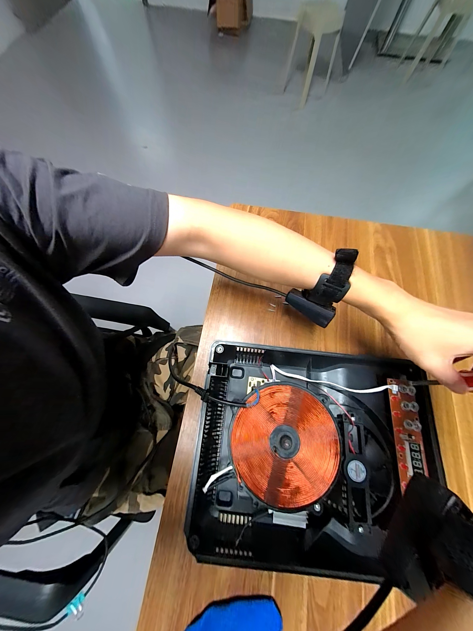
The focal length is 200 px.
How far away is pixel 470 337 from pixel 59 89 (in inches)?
65.21

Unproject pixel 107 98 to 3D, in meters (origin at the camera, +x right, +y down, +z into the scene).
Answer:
(-0.584, -0.981, 0.913)

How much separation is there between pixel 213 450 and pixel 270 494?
0.320ft

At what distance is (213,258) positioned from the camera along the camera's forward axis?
268 mm

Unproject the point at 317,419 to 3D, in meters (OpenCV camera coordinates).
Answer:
(0.119, 0.153, 0.298)

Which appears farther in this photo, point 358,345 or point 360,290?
point 358,345

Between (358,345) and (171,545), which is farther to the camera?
(358,345)

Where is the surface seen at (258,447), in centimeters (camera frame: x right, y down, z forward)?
(3.1, 18.8, 28.8)

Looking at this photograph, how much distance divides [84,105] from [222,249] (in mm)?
1324

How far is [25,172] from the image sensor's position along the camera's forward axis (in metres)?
0.18

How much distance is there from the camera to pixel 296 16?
1.63m

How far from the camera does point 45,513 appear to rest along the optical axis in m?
0.39

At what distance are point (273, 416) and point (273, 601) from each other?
0.24 metres

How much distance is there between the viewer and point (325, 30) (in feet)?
4.60

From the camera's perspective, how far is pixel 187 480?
1.026ft

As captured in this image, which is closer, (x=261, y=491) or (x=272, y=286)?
(x=261, y=491)

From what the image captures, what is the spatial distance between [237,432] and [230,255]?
0.25 m

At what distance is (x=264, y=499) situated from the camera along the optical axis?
266mm

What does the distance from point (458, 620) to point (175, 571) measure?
34.7 cm

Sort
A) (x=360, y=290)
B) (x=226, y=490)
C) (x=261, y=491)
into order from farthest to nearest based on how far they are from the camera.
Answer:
(x=226, y=490) → (x=261, y=491) → (x=360, y=290)

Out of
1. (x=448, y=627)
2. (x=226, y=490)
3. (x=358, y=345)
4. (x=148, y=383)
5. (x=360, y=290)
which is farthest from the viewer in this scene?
(x=148, y=383)

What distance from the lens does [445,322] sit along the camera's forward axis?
0.21 meters

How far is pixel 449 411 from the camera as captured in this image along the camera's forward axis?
36.3 cm
